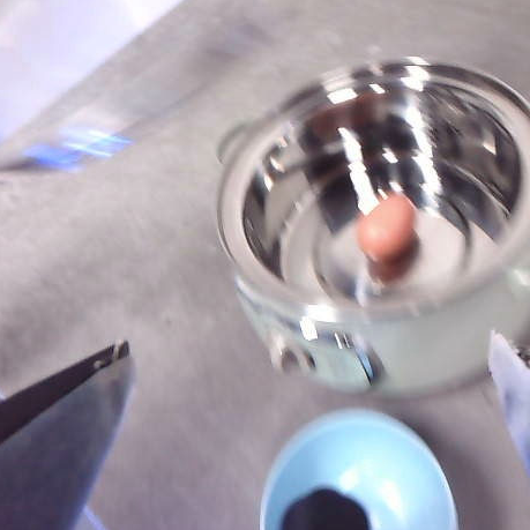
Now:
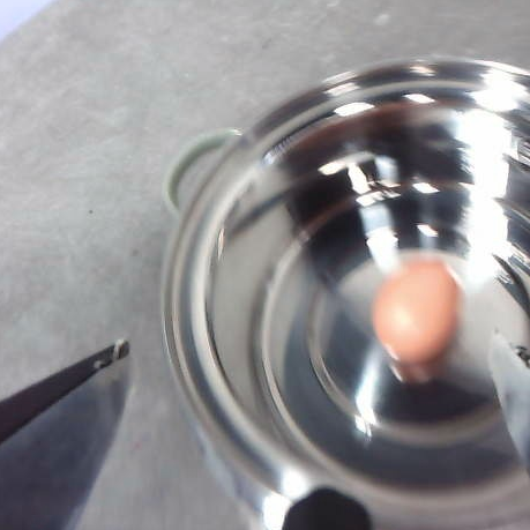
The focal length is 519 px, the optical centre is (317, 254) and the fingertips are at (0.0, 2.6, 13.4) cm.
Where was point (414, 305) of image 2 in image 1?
[385, 222]
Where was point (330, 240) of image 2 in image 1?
[331, 196]
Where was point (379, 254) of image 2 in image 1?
[364, 202]
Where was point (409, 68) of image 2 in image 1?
[368, 68]
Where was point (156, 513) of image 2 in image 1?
[206, 390]
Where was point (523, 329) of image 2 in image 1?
[463, 245]
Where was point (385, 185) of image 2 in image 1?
[366, 155]
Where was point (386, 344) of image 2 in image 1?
[367, 251]
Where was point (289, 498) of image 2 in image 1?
[315, 319]
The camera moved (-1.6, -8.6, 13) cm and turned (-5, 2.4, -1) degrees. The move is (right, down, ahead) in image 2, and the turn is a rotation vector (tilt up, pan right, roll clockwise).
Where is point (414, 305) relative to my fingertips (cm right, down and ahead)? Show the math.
Match in image 1: (385, 222)
Lens distortion: small
Without the rotation = (385, 222) rotated by (5, -2.4, 1) degrees = (364, 177)
Parallax in y = 177 − 305 = -128 px
Pixels from centre = 177 − 254 = -77 px
Depth = (focal length × move down − pixels from centre × move ahead) / parallax = (519 × (-8.6) − (-77) × 13) / (-128) = (-4463.4 − (-1001)) / (-128) = -3462.4 / (-128) = 27.1 cm
Right of the camera = (x − centre x) × depth / focal length = (414 − 317) × 27.1 / 519 = 5.1 cm
Down from the camera = (y − centre y) × depth / focal length = (305 − 254) × 27.1 / 519 = 2.7 cm
From the fingertips = (right, down, depth) − fingertips = (5.1, 2.7, 27.1) − (0.0, 2.6, 13.4) = (5.1, 0.1, 13.7) cm
If I closed now, would that point be between the fingertips? no
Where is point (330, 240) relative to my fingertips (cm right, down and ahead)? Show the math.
Match in image 1: (331, 196)
Lens distortion: small
Without the rotation = (331, 196) rotated by (5, -2.4, 1) degrees = (311, 150)
Parallax in y = 150 − 240 = -90 px
Pixels from centre = 150 − 254 = -104 px
Depth = (focal length × move down − pixels from centre × move ahead) / parallax = (519 × (-8.6) − (-104) × 13) / (-90) = (-4463.4 − (-1352)) / (-90) = -3111.4 / (-90) = 34.6 cm
Right of the camera = (x − centre x) × depth / focal length = (330 − 317) × 34.6 / 519 = 0.9 cm
Down from the camera = (y − centre y) × depth / focal length = (240 − 254) × 34.6 / 519 = -0.9 cm
From the fingertips = (right, down, depth) − fingertips = (0.9, -0.9, 34.6) − (0.0, 2.6, 13.4) = (0.9, -3.5, 21.2) cm
If I closed now, would that point be between the fingertips? no
